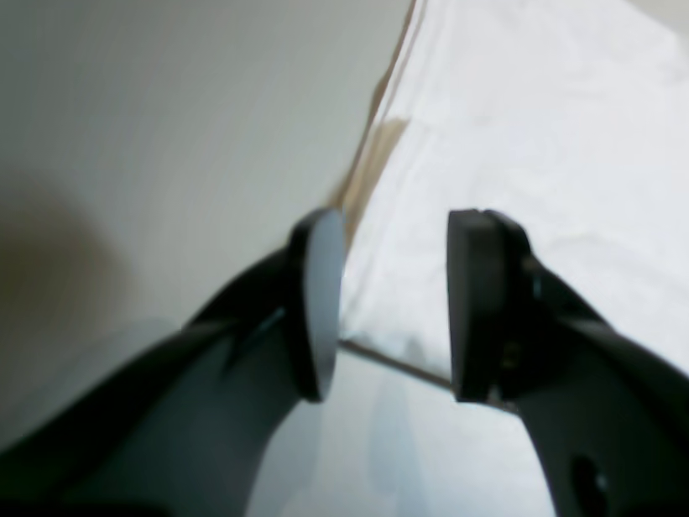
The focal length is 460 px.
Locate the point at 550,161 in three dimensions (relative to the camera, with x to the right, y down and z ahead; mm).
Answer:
(124, -58, 260)

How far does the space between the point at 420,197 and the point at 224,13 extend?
0.433 feet

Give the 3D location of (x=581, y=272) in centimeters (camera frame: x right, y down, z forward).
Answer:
(13.6, 0.8, 24.5)

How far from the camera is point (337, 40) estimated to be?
24.6 centimetres

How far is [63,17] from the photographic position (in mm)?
215

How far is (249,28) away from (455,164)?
12.4 cm

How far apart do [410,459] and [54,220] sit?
0.18m

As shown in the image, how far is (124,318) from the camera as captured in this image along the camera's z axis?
190 mm

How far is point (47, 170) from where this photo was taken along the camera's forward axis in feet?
0.65

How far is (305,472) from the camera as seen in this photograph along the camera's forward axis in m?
0.20

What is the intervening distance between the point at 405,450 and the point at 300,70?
0.628 feet

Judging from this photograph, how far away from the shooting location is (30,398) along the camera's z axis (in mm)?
174

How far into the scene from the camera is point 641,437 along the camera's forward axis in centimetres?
5.6

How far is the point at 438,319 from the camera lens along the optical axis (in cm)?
22.5

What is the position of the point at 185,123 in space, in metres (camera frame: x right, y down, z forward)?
(-0.069, -0.060, 0.215)

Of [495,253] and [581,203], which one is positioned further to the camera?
[581,203]

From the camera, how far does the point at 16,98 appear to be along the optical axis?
203 millimetres

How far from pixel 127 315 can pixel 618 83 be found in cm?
32.5

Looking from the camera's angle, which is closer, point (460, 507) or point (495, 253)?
point (495, 253)

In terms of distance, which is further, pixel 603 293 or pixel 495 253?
pixel 603 293

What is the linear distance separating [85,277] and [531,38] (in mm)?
281
